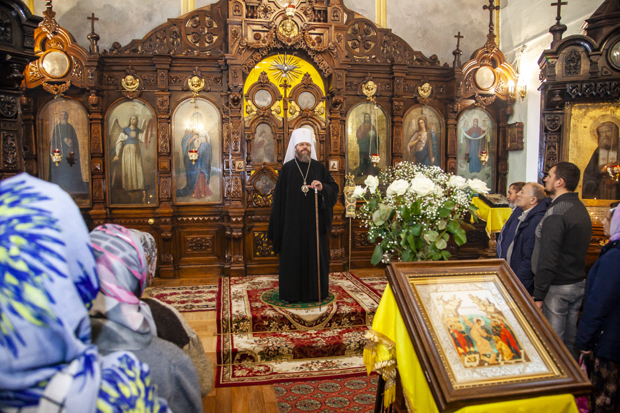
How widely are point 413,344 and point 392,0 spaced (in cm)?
856

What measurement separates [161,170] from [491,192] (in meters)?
6.40

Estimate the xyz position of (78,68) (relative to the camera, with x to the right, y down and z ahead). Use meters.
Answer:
(-3.80, -2.27, 6.84)

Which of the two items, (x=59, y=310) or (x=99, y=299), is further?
(x=99, y=299)

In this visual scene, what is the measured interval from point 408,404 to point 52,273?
1663 millimetres

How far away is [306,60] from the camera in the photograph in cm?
743

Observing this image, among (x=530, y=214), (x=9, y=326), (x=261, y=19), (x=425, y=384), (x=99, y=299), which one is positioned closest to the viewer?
(x=9, y=326)

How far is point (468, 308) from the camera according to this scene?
2.03 metres

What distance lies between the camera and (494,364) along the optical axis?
1849mm

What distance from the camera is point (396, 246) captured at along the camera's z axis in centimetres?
245

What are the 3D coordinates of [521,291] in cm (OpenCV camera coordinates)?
(107, 43, 211)

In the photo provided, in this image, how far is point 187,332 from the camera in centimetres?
194

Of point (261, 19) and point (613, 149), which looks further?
point (261, 19)

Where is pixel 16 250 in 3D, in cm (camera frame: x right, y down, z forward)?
(-74, 11, 105)

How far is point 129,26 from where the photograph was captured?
7.80 metres

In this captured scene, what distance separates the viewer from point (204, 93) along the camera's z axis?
7359mm

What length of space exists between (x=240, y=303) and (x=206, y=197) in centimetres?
268

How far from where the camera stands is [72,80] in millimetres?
6805

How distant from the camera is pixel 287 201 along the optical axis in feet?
17.8

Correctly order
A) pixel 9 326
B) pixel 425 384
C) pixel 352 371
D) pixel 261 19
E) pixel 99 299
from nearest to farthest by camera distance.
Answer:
1. pixel 9 326
2. pixel 99 299
3. pixel 425 384
4. pixel 352 371
5. pixel 261 19

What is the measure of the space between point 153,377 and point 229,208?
5740mm

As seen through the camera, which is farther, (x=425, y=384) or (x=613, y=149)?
(x=613, y=149)

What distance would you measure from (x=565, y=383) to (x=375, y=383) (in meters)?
2.31
